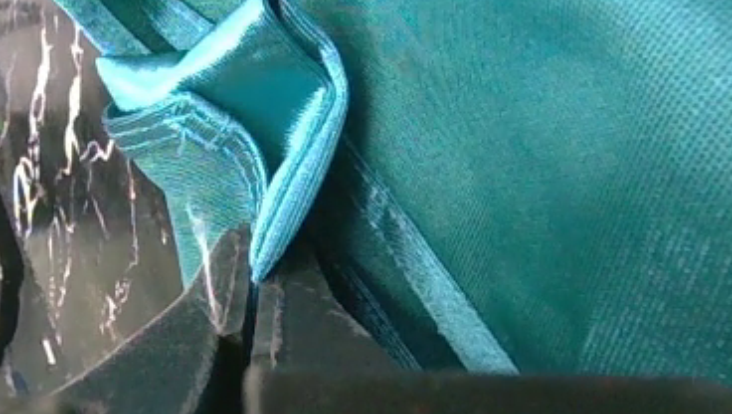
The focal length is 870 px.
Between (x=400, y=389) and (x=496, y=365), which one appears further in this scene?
(x=496, y=365)

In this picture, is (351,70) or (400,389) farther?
(351,70)

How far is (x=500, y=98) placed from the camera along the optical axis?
0.101 m

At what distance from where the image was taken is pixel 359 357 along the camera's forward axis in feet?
0.297

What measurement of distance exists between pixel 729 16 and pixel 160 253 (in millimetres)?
162

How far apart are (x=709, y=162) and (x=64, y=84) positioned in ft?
0.739

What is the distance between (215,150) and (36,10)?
17.5 cm

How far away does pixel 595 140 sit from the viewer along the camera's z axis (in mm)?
89

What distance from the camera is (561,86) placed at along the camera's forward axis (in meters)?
0.092

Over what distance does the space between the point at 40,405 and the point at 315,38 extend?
0.093 m

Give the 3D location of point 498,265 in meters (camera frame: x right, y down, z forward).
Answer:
(0.016, 0.007, 0.108)

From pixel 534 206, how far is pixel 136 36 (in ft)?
0.276

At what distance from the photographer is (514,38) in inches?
3.79

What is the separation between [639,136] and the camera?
84 mm

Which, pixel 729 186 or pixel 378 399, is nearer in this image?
pixel 378 399

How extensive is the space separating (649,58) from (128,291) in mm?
182

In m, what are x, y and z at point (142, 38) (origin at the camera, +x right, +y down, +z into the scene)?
(-0.040, -0.030, 0.150)

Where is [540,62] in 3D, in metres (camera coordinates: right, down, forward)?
(0.019, -0.016, 0.094)

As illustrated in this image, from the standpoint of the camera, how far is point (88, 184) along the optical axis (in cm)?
25.5

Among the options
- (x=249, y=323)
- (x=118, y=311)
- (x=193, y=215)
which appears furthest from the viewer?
(x=118, y=311)

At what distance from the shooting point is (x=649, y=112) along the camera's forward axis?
0.270ft

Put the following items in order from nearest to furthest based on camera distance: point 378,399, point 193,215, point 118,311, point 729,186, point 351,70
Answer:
point 378,399
point 729,186
point 351,70
point 193,215
point 118,311

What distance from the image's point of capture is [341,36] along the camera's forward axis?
0.400ft
